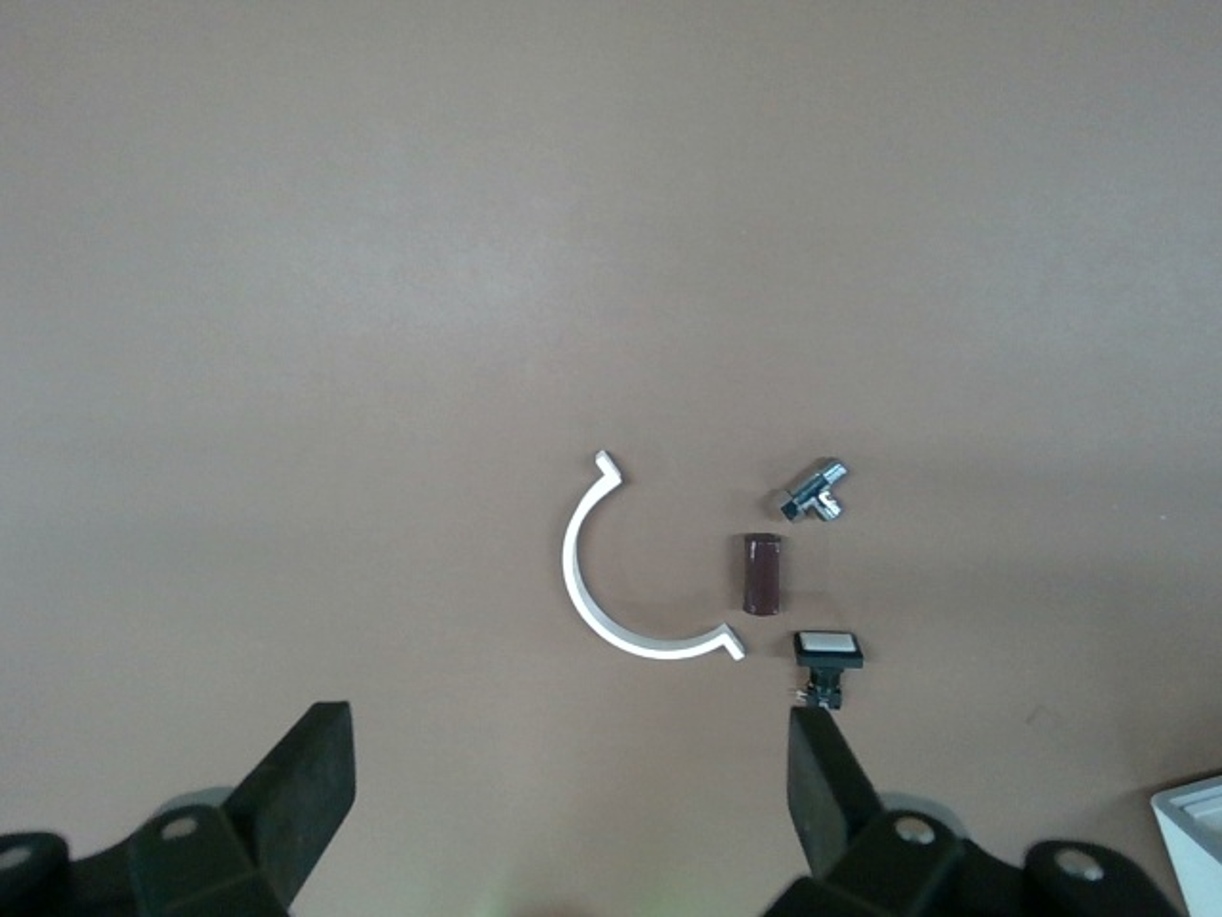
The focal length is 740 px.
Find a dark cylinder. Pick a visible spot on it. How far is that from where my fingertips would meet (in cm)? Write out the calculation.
Where the fingertips would meet: pixel (570, 746), depth ≈ 16.4 cm
Dark cylinder: pixel (760, 593), depth ≈ 58.3 cm
Forward = object depth - fingertip depth = 58.3 - 16.4 = 41.9 cm
Right of the fingertips ≈ 12.4 cm
Down from the fingertips ≈ 3.7 cm
Distance = sqrt(forward^2 + right^2 + down^2) = sqrt(41.9^2 + 12.4^2 + 3.7^2) = 43.9 cm
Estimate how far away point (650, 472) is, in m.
0.603
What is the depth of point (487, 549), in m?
0.627
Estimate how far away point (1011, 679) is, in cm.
60.0
